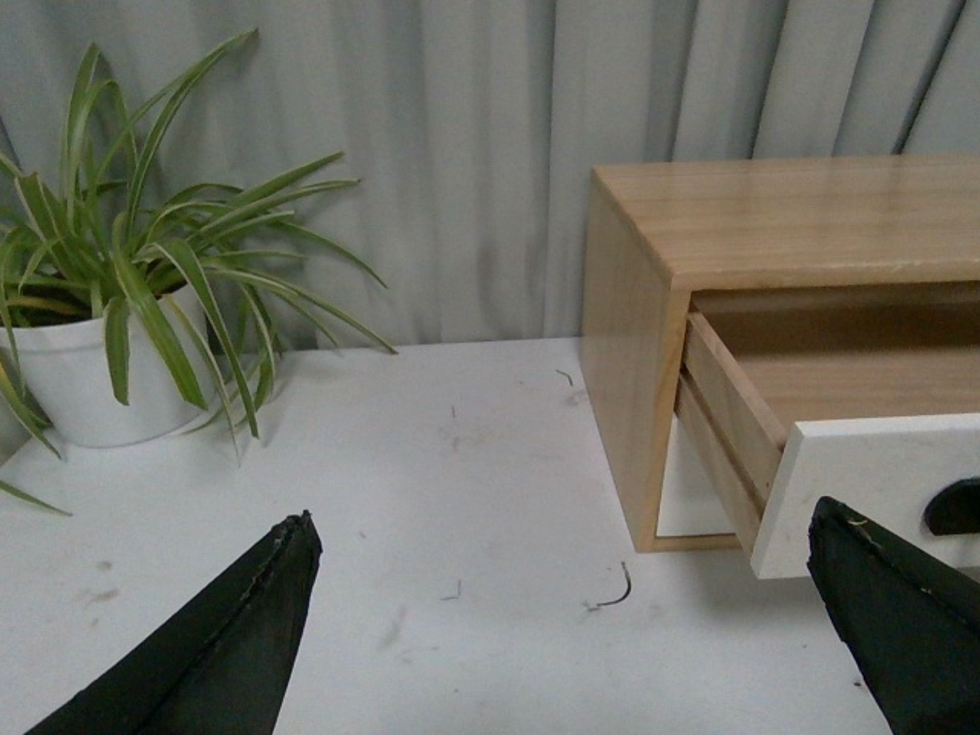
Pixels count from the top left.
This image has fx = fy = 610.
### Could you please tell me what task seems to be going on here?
The gripper seems to be working with the wooden cabinet, perhaps opening or closing its drawer.

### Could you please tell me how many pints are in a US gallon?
There are 8 pints in a US gallon.

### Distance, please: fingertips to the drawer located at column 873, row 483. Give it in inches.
Around 7.6 in

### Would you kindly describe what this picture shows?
Two dark gripper fingers reach over a marked white surface holding a wooden cabinet with an open white-fronted drawer and a potted plant, with a pale grey curtain behind them.

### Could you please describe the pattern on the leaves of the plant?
The long green leaves have paler stripes running along their edges.

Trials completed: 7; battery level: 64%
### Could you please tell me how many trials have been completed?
7 trials have been completed.

